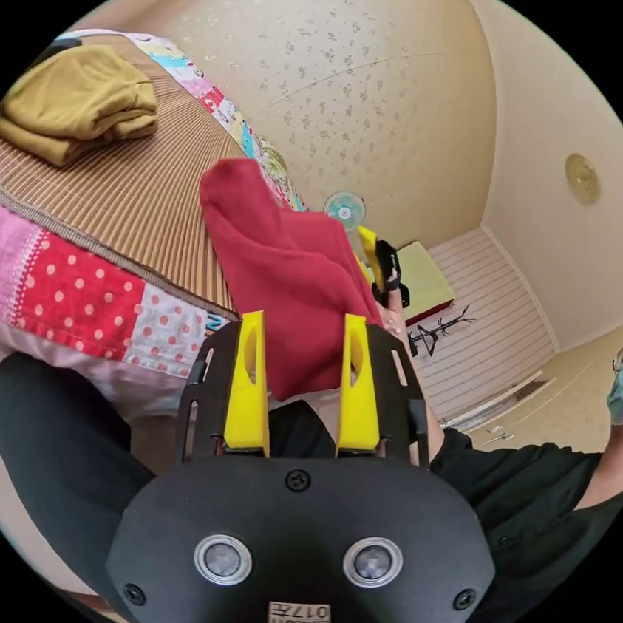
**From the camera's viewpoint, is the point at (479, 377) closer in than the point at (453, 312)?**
yes

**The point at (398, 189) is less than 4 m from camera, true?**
yes

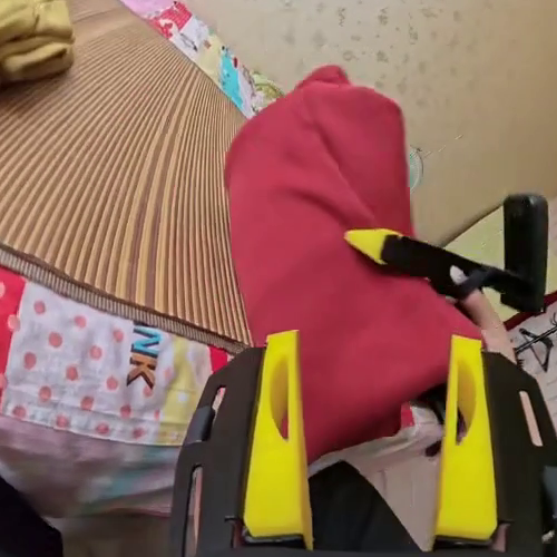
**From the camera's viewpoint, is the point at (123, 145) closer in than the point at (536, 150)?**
yes

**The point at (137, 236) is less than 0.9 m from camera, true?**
yes

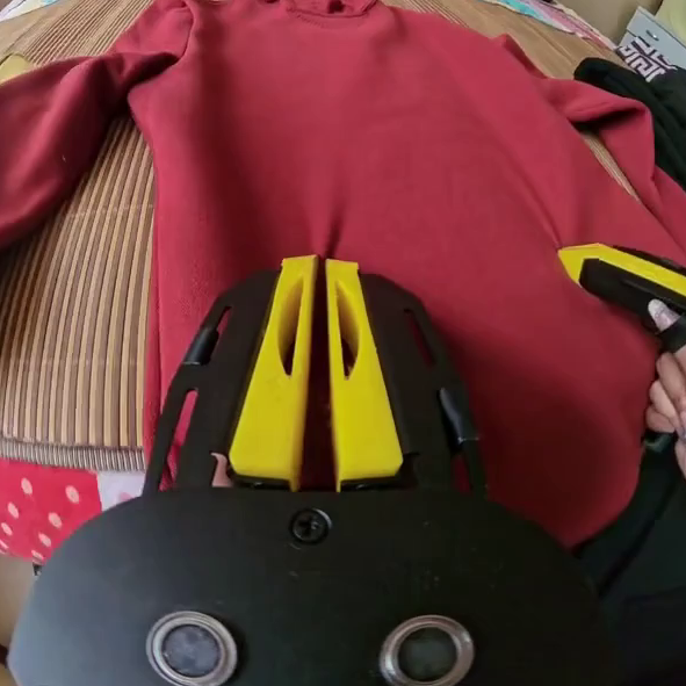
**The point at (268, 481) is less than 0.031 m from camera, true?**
no

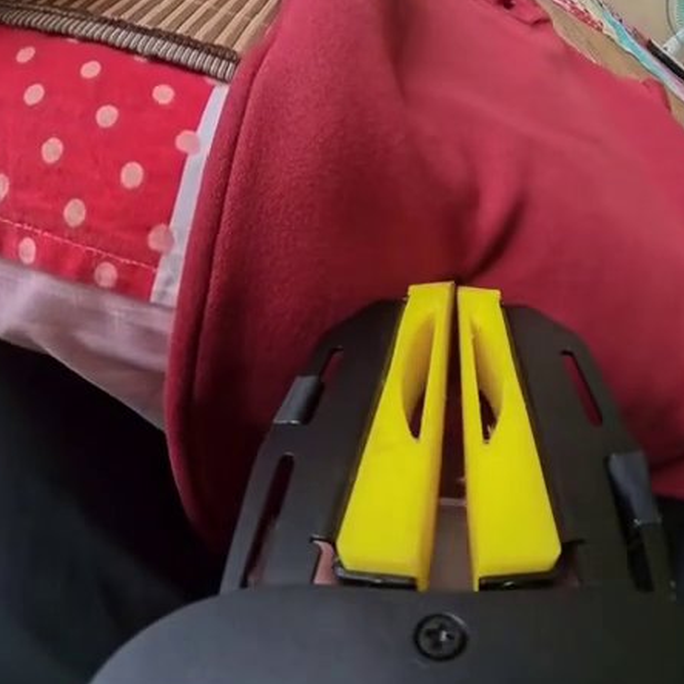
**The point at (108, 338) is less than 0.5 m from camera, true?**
yes

